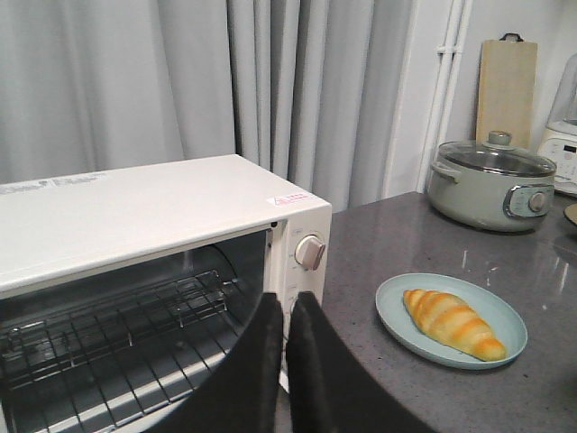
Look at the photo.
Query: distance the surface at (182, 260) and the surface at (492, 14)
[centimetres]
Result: 92.9 cm.
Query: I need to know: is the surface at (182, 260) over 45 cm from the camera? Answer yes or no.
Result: Yes.
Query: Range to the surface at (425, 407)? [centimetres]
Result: 49.0 cm.
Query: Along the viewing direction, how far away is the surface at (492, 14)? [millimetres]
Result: 1060 mm.
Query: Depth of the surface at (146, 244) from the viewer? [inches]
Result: 14.6 in.
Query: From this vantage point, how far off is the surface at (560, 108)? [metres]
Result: 1.253 m.
